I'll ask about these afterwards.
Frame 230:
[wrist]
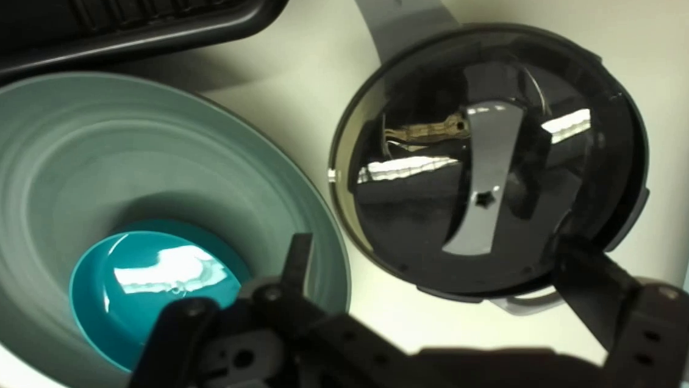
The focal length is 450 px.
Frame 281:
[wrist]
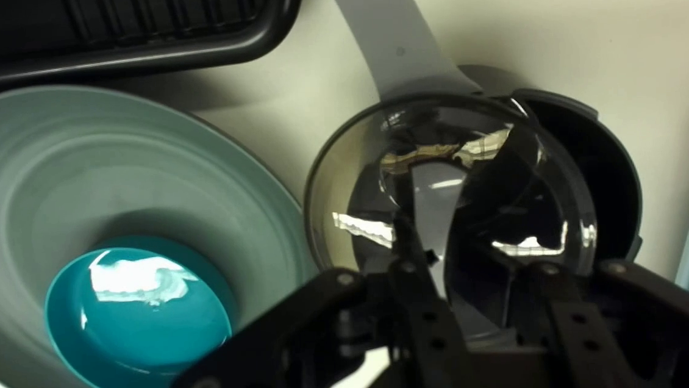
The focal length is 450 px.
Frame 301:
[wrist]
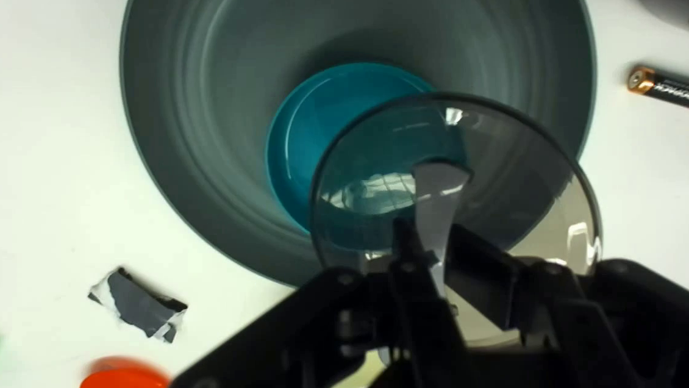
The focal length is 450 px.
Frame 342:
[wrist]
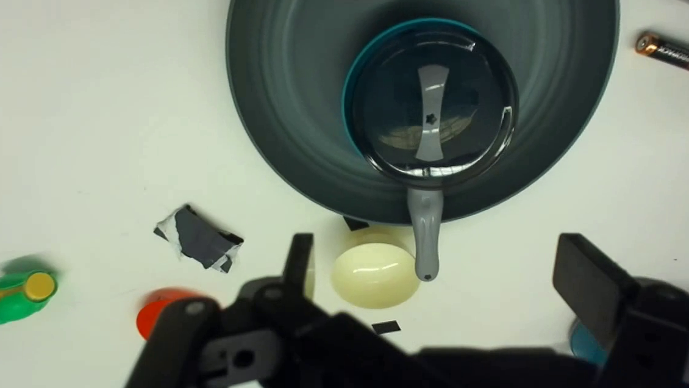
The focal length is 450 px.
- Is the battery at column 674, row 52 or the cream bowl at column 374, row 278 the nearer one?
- the battery
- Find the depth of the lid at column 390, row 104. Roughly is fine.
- 30 centimeters
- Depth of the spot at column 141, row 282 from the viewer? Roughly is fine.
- 47 centimeters
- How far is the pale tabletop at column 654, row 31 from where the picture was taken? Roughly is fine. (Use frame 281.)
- 22 centimeters
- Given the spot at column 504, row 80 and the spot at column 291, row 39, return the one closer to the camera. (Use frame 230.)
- the spot at column 504, row 80
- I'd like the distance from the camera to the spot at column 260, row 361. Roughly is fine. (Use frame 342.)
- 12 centimeters
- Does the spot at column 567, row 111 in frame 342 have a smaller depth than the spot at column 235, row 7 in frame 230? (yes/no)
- no
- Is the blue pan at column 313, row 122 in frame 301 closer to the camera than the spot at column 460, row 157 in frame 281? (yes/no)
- no
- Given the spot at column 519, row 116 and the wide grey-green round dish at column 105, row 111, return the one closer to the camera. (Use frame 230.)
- the spot at column 519, row 116
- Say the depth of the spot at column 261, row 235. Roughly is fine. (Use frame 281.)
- 28 centimeters
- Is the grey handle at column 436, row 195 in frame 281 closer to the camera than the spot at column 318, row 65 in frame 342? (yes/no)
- yes
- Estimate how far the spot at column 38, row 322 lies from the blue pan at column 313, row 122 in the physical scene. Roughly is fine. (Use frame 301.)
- 33 centimeters
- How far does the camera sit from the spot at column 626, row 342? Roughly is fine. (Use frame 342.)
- 9 centimeters
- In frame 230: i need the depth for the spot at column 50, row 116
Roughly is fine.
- 25 centimeters
